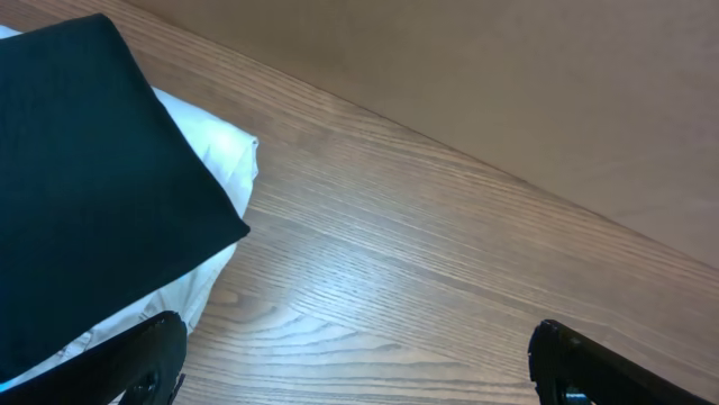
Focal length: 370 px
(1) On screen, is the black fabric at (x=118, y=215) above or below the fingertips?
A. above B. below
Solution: A.
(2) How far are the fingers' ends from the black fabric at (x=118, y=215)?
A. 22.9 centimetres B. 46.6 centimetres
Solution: A.
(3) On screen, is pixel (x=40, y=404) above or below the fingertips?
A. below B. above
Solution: A.
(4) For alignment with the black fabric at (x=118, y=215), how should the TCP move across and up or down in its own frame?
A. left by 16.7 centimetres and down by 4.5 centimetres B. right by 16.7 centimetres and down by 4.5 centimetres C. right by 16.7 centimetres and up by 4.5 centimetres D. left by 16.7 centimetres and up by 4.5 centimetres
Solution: A.
